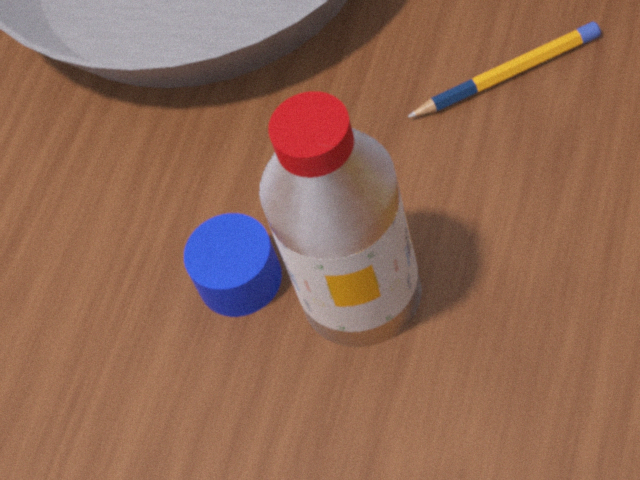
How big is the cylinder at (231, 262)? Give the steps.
Physical size ≈ 4.7 cm
Edges: (210, 219), (256, 311)
Apparent size = sqrt((256 - 210)^2 + (311 - 219)^2) = 103 px
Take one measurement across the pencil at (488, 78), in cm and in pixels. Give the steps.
Physical size ≈ 10.2 cm
Edges: (409, 116), (598, 27)
Apparent size = sqrt((598 - 409)^2 + (116 - 27)^2) = 209 px
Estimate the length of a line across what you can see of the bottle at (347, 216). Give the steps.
Physical size ≈ 5.2 cm
Edges: (273, 234), (402, 203)
Apparent size = sqrt((402 - 273)^2 + (234 - 203)^2) = 133 px
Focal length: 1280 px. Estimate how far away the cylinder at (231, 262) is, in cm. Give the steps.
Depth = focal length * physical size / apparent size = 1280 * 4.7 / 103 = 58.4 cm
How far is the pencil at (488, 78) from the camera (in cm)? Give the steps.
Depth = focal length * physical size / apparent size = 1280 * 10.2 / 209 = 62.5 cm
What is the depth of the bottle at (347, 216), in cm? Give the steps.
Depth = focal length * physical size / apparent size = 1280 * 5.2 / 133 = 50.0 cm
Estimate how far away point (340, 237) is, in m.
0.483
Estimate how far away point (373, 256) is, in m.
0.502
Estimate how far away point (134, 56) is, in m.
0.667
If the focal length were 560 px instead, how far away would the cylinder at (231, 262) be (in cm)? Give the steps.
Depth = focal length * physical size / apparent size = 560 * 4.7 / 103 = 25.6 cm
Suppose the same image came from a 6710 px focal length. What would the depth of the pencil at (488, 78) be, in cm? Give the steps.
Depth = focal length * physical size / apparent size = 6710 * 10.2 / 209 = 327.5 cm
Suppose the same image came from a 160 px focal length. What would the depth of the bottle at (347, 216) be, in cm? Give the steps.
Depth = focal length * physical size / apparent size = 160 * 5.2 / 133 = 6.3 cm
